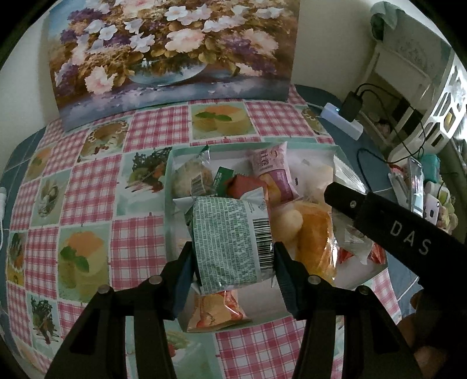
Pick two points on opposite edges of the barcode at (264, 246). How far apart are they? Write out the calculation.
Physical size ~ 3.2 cm
Edges: (260, 218), (268, 269)
Apparent size = sqrt((268 - 260)**2 + (269 - 218)**2) = 52 px
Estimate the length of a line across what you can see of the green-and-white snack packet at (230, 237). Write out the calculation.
Physical size ~ 4.8 cm
Edges: (193, 246), (270, 229)
Apparent size = sqrt((270 - 193)**2 + (246 - 229)**2) = 79 px
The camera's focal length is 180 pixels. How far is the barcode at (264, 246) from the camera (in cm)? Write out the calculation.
Distance from the camera = focal length * physical size / apparent size = 180 * 3.2 / 52 = 11.1 cm
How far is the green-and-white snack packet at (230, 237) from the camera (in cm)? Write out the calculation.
Distance from the camera = focal length * physical size / apparent size = 180 * 4.8 / 79 = 10.9 cm
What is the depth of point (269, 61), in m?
0.301
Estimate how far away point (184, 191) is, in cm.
20.8
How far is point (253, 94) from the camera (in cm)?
35.8
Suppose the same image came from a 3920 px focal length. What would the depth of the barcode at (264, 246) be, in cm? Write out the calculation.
Distance from the camera = focal length * physical size / apparent size = 3920 * 3.2 / 52 = 241.2 cm
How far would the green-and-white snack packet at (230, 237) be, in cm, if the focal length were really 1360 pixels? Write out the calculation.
Distance from the camera = focal length * physical size / apparent size = 1360 * 4.8 / 79 = 82.6 cm
